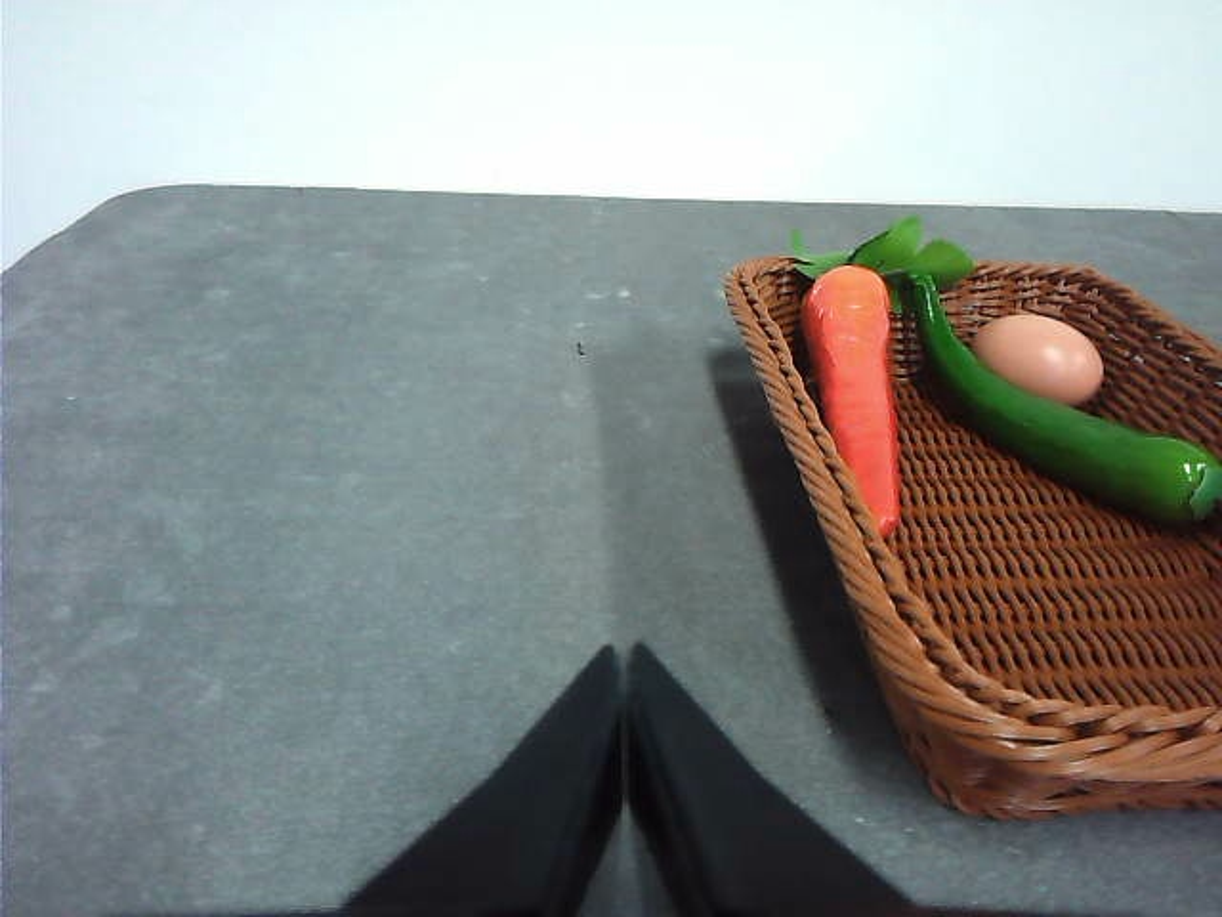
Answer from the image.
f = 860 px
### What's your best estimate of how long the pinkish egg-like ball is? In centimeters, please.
5.8

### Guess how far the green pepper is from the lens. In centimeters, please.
35.6

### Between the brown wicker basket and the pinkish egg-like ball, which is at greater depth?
pinkish egg-like ball

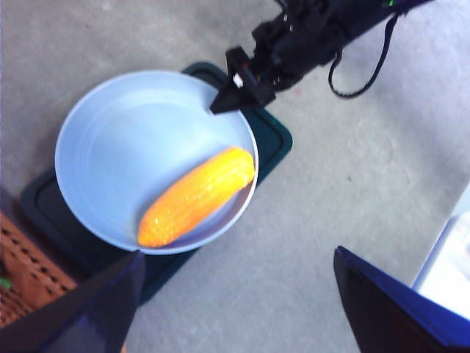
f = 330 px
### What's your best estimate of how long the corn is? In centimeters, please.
13.9

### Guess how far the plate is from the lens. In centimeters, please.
36.9

